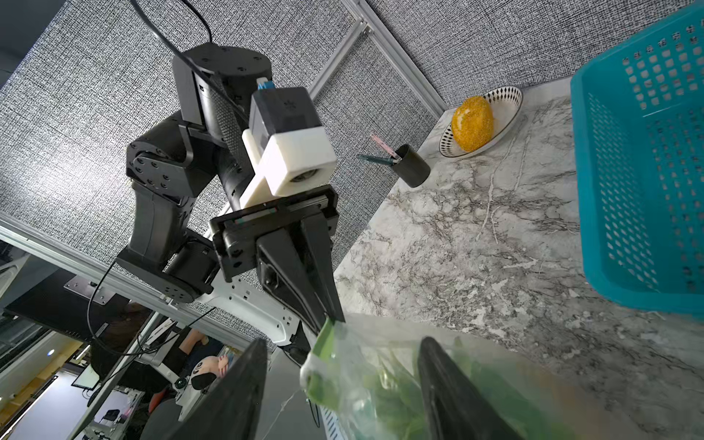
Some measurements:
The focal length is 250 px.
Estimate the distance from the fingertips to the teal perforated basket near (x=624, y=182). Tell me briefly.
My estimate: 410 mm.

